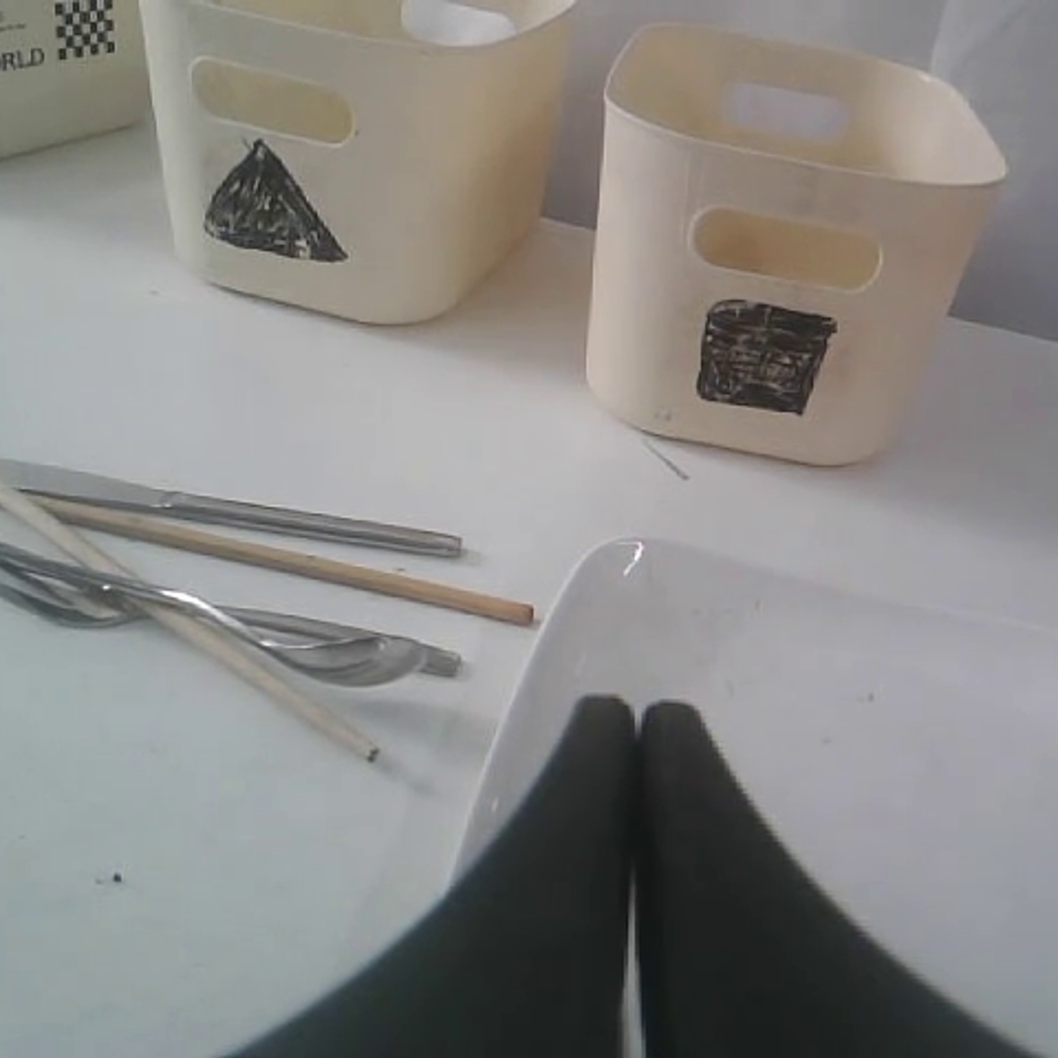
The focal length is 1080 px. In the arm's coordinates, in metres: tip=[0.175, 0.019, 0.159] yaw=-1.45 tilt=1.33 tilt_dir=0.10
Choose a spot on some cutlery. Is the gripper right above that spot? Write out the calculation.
Cutlery: at (208, 605)
Where the gripper would land: below the picture
Offset right in the picture ≈ -0.128 m
Offset up in the picture ≈ 0.209 m
Picture right, in the arm's axes = (cos(yaw), sin(yaw)) = (cos(-1.45), sin(-1.45)) = (0.121, -0.993)
Picture up, in the arm's axes = (-sin(yaw), cos(yaw)) = (0.993, 0.121)
Move = offset right * picture right + offset up * picture up = -0.128 * (0.121, -0.993) + 0.209 * (0.993, 0.121) = (0.192, 0.152) m
New position = tip + move = (0.175, 0.019) + (0.192, 0.152) = (0.367, 0.171) m
Length of the move = sqrt(0.192^2 + 0.152^2) = 0.245 m
Lined up (within 0.02 m)? 0.245 >= 0.02, so no
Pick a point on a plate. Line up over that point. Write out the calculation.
Plate: at (929, 816)
Where the gripper would land: below the picture
Offset right in the picture ≈ 0.115 m
Offset up in the picture ≈ 0.146 m
Picture right, in the arm's axes = (cos(yaw), sin(yaw)) = (cos(-1.45), sin(-1.45)) = (0.121, -0.993)
Picture up, in the arm's axes = (-sin(yaw), cos(yaw)) = (0.993, 0.121)
Move = offset right * picture right + offset up * picture up = 0.115 * (0.121, -0.993) + 0.146 * (0.993, 0.121) = (0.159, -0.097) m
New position = tip + move = (0.175, 0.019) + (0.159, -0.097) = (0.334, -0.078) m
Length of the move = sqrt(0.159^2 + (-0.097)^2) = 0.186 m
Lined up before the move (within 0.02 m)? 0.186 >= 0.02, so no
